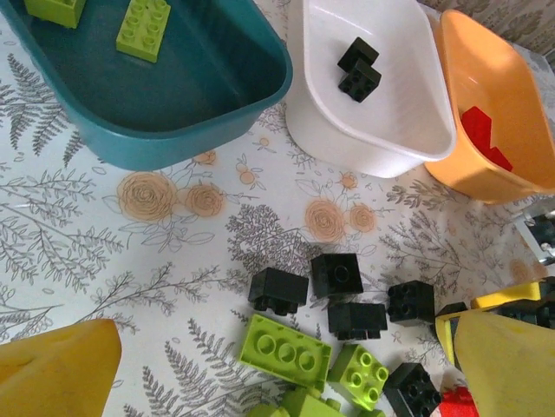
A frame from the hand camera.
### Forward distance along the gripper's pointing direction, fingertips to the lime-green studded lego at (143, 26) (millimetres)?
Around 249 millimetres.

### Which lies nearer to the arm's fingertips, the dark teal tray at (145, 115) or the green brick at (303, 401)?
The green brick.

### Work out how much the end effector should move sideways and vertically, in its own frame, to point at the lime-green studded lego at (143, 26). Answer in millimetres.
118 millimetres to the left, 87 millimetres up.

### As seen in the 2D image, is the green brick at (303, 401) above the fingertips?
No.

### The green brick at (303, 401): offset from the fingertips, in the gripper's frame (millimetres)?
12 millimetres to the right, 120 millimetres down, 62 millimetres forward.

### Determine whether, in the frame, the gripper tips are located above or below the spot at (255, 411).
Above.

